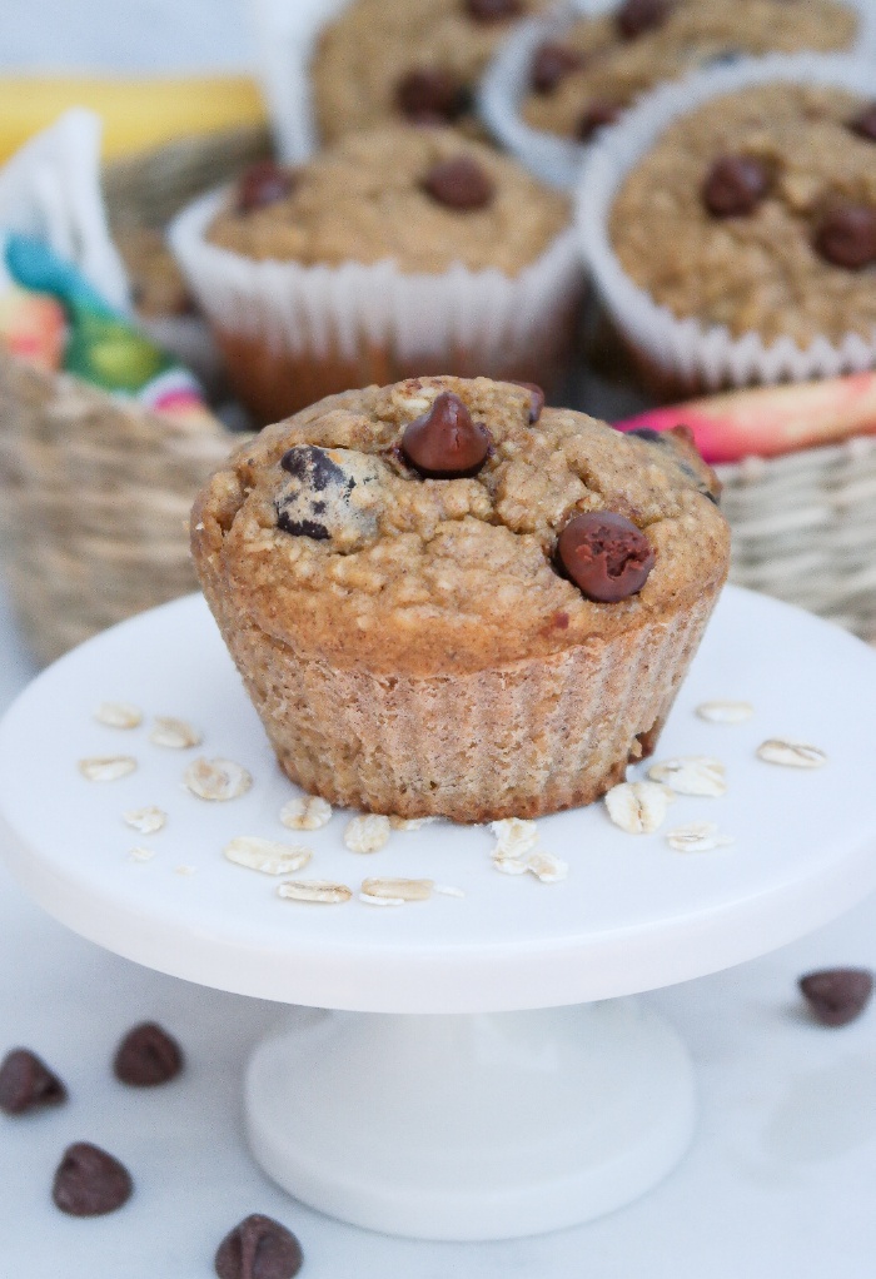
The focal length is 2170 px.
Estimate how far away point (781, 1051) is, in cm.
31.5
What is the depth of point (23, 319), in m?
0.423
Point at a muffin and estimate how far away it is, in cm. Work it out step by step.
Position in the image: (461, 596)
Endpoints: (199, 577), (710, 607)
Apparent size = √((710 - 199)² + (607 - 577)²) = 512 px
True size ≈ 6.4 cm
Distance = focal length · true size / apparent size = 2170 · 6.4 / 512 = 27.1 cm
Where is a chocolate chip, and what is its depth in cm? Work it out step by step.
Position in the image: (605, 556)
Endpoints: (566, 526), (643, 585)
Apparent size = √((643 - 566)² + (585 - 526)²) = 97 px
True size ≈ 1.2 cm
Distance = focal length · true size / apparent size = 2170 · 1.2 / 97 = 26.8 cm
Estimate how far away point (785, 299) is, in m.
0.390
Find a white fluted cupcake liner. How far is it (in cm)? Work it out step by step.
Position in the image: (384, 309)
Endpoints: (192, 290), (572, 326)
Apparent size = √((572 - 192)² + (326 - 290)²) = 382 px
True size ≈ 7.7 cm
Distance = focal length · true size / apparent size = 2170 · 7.7 / 382 = 43.7 cm
